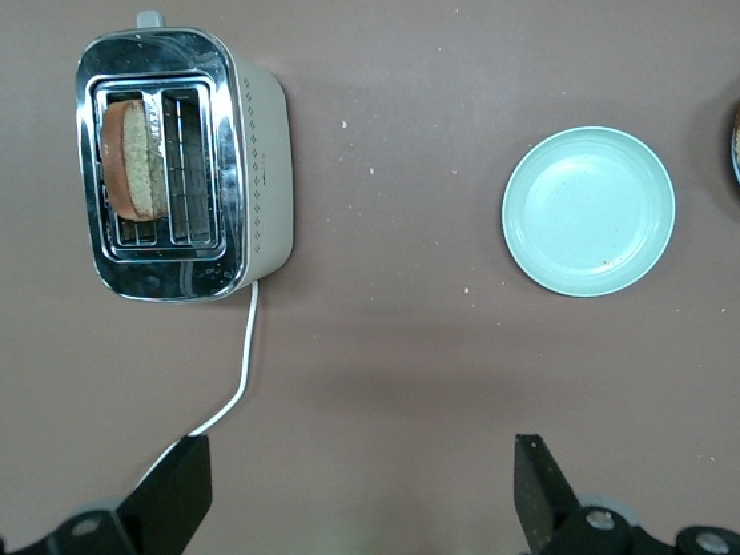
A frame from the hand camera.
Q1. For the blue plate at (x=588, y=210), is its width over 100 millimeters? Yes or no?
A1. yes

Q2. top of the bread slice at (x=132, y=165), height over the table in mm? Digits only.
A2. 228

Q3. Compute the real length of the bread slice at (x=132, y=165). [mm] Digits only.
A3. 101

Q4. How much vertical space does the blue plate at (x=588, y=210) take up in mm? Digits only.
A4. 20

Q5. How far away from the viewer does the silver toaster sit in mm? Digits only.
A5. 453

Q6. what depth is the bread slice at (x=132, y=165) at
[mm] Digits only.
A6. 429

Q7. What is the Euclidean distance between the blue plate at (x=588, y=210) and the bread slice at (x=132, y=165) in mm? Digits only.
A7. 484

